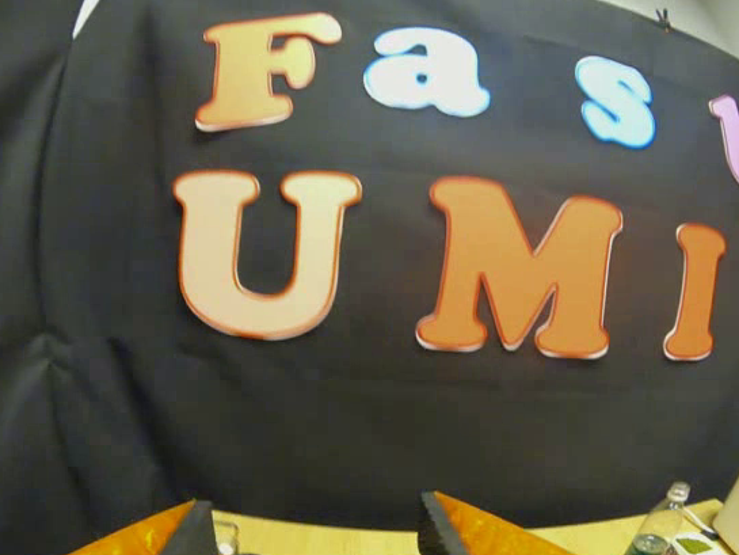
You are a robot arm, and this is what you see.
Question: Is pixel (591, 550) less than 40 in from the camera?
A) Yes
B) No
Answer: A

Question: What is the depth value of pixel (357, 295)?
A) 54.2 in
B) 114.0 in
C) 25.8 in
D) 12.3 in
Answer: C

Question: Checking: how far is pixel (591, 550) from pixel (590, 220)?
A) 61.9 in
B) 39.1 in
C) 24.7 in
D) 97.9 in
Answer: C

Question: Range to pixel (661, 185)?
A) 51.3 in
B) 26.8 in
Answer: B

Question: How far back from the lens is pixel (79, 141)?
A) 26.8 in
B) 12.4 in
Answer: A

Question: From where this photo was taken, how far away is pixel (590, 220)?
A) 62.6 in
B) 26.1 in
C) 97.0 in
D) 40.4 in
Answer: B

